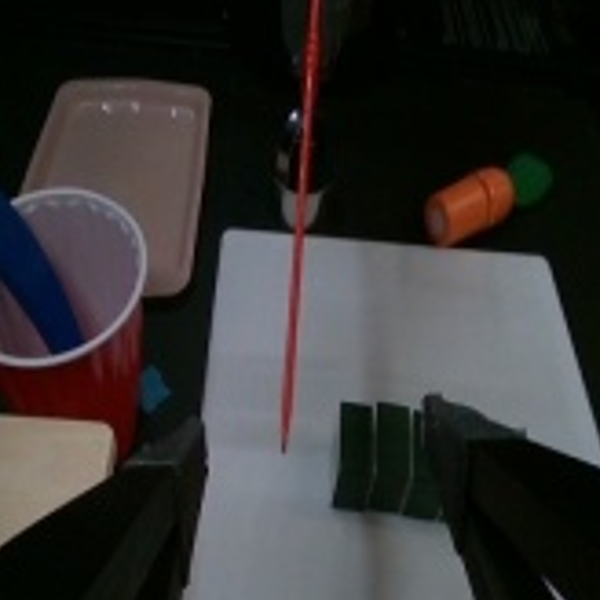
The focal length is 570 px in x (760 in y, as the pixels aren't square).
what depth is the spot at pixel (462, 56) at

679 millimeters

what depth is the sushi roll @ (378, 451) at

338 millimeters

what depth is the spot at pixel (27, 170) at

521 millimeters

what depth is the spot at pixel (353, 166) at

561 millimeters

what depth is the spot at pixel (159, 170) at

529 millimeters

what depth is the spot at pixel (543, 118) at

635 millimeters

